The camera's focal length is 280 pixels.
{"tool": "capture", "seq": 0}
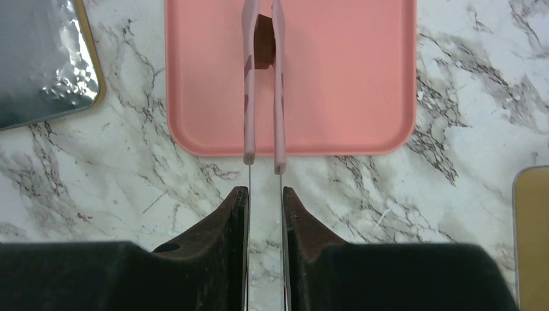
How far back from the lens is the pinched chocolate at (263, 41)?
About 7.3in
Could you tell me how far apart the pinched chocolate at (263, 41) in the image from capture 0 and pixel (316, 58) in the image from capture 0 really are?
About 3.4in
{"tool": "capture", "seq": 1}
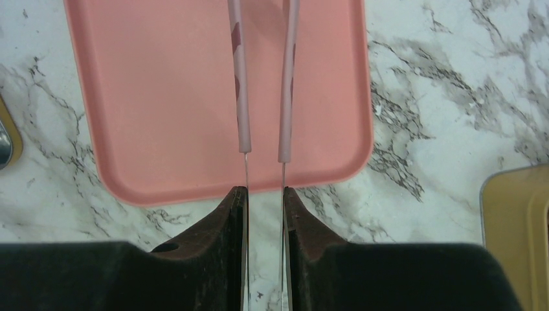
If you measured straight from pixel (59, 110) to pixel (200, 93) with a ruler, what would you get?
About 4.5in
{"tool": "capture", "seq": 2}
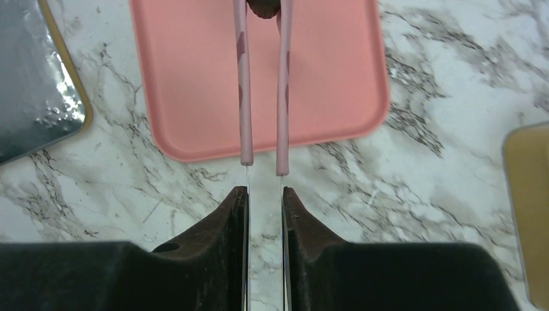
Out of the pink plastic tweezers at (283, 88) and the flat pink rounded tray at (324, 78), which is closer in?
The pink plastic tweezers
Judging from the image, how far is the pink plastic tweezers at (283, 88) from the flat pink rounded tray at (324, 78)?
About 5.3in
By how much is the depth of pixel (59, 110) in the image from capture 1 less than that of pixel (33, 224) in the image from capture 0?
1.5in
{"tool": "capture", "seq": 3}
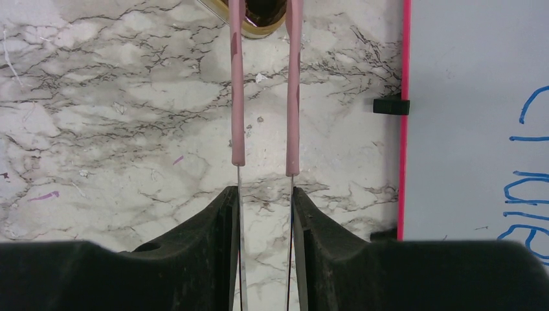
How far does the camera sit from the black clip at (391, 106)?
About 9.7in
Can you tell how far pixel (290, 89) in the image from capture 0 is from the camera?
About 10.2in
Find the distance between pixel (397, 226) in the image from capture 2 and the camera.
About 10.7in
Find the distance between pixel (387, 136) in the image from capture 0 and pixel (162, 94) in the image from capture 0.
About 8.3in
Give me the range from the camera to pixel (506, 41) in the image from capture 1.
About 9.6in
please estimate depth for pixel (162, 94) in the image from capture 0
About 10.1in
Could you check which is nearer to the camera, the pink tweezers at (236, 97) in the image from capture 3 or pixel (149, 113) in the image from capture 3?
The pink tweezers at (236, 97) in the image from capture 3
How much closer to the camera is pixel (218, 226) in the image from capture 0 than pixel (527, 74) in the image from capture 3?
4.1in
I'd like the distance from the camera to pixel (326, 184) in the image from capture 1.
About 9.7in
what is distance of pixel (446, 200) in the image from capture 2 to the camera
About 10.6in
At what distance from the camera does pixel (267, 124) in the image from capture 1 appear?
About 9.2in
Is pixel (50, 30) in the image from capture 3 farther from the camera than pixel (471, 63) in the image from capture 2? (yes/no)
No
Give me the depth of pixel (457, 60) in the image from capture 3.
About 8.6in
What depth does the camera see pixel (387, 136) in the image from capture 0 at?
About 10.3in
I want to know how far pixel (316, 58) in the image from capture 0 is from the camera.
About 10.1in
